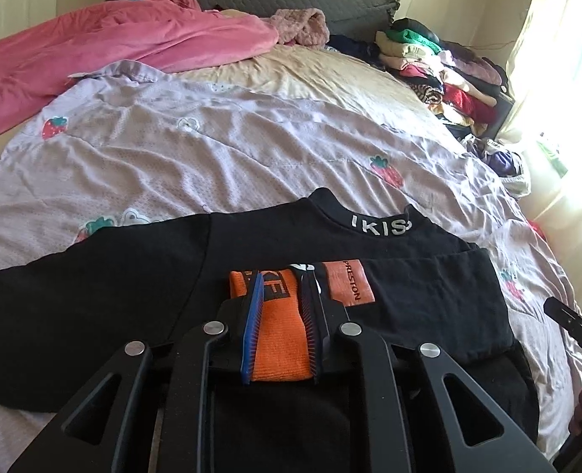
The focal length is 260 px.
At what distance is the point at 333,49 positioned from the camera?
131.7cm

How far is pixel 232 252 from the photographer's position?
0.698 ft

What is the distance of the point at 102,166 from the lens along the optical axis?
0.241 meters

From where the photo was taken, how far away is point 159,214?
0.730 feet

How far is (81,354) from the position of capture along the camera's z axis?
0.121 metres

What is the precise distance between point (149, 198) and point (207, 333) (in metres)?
0.198

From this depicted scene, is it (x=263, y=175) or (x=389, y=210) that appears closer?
(x=263, y=175)

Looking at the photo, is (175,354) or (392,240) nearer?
(175,354)

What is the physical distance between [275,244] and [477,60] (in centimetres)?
201.4

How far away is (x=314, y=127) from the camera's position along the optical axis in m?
0.395

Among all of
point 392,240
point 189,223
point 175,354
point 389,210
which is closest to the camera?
point 175,354

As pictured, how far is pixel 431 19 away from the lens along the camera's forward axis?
1410mm

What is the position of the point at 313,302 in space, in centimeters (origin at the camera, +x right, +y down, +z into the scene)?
(0.9, 2.6, 10.0)

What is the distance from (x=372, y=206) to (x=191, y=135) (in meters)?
0.254

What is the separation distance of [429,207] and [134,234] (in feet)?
1.275

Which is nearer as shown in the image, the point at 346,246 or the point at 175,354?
the point at 175,354

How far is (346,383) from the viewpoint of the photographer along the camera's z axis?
0.229 ft

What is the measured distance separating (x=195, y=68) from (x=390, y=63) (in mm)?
1333

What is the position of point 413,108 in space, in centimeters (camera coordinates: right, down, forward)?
(47.1, -47.6, 82.2)

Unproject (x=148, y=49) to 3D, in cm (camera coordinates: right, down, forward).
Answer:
(-36.4, -47.3, 45.9)

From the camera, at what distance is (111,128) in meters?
0.287

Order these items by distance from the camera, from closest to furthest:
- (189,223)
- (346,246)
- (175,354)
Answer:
(175,354), (189,223), (346,246)

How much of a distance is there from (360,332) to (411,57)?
1.721 meters
